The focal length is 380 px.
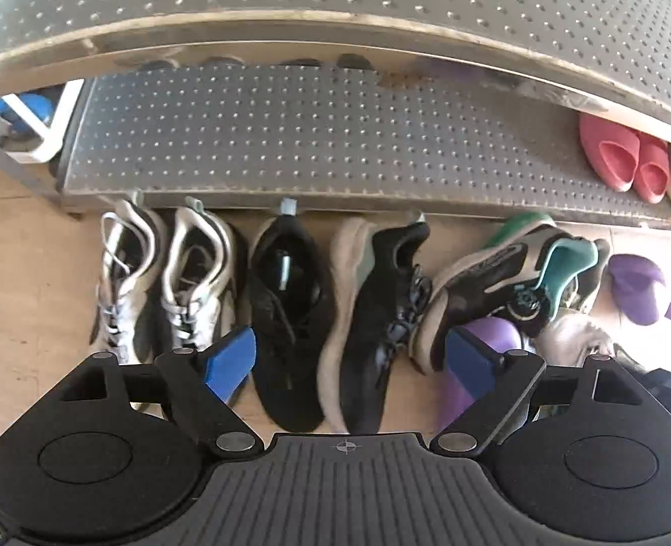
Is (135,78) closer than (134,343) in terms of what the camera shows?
No

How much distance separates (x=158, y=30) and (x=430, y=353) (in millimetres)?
394

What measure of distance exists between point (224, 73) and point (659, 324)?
0.851 metres

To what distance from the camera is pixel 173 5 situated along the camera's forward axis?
15.8 centimetres

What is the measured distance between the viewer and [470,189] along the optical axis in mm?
446

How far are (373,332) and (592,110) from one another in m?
0.283

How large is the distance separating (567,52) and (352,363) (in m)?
0.343

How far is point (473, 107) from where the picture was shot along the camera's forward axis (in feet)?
1.536

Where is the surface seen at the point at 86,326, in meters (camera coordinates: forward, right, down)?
(0.419, -0.333, 0.077)

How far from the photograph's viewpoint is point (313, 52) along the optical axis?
16.9cm

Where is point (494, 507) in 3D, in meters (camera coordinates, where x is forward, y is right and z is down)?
(0.046, 0.024, 0.036)

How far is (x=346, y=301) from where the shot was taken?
37.6 cm

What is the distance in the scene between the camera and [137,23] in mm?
154

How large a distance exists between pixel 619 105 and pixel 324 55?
0.207 metres

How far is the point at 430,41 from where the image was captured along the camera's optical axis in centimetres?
17.1

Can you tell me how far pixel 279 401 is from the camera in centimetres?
38.6

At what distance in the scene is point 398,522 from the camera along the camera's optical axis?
1.79 inches

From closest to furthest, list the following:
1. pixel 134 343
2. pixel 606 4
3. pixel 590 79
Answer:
1. pixel 590 79
2. pixel 606 4
3. pixel 134 343

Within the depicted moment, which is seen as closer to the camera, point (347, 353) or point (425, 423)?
point (347, 353)

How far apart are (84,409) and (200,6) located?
0.200m

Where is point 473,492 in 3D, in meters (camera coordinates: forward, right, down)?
(0.050, 0.021, 0.035)

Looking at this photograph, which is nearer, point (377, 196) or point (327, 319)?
point (327, 319)

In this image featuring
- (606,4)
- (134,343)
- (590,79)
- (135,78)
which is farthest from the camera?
(135,78)
